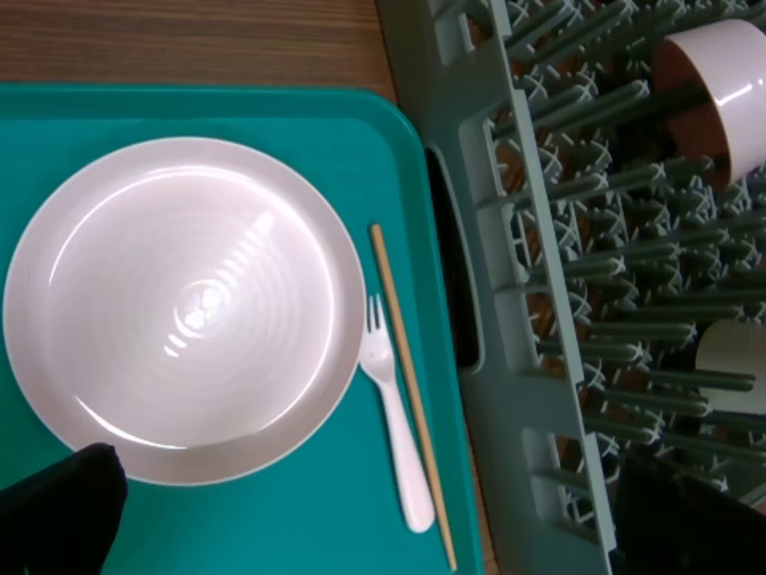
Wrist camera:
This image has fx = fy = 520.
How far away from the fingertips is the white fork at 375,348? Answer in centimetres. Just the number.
23
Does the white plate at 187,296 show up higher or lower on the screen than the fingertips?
higher
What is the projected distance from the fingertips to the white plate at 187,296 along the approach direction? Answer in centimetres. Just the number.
19
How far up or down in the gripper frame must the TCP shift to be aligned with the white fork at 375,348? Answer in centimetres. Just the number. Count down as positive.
+11
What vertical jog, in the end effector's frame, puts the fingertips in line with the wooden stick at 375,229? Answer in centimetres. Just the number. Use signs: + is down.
+4
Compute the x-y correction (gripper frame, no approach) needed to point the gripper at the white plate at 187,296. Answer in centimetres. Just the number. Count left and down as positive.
(+10, +6)
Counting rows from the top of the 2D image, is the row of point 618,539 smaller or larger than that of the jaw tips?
larger
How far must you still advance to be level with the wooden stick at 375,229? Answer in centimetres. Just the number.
25
